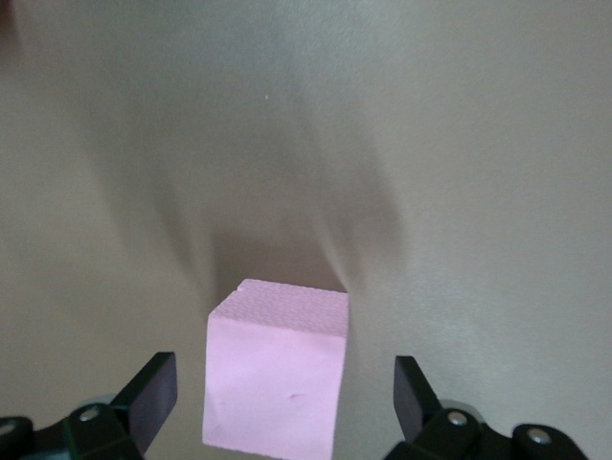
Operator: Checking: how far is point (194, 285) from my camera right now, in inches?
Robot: That's 9 inches.
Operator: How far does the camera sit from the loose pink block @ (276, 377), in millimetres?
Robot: That's 155 millimetres.
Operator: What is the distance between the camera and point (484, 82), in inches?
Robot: Estimated at 7 inches.
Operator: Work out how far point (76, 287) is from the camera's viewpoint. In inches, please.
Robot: Its depth is about 9 inches.
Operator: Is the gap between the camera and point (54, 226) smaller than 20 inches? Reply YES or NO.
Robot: YES.
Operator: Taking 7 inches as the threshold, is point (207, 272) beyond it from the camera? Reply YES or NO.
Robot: YES.
